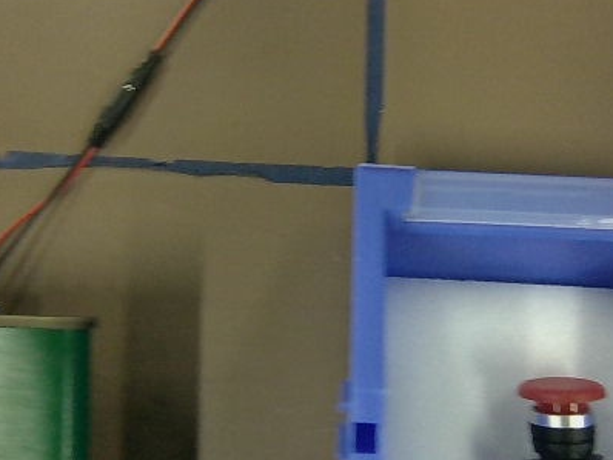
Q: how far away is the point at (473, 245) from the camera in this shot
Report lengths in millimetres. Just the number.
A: 321
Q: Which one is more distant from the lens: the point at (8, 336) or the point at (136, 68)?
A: point at (136, 68)
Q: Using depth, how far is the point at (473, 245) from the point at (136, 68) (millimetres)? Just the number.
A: 204
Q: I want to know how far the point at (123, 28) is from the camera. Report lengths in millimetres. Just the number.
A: 399
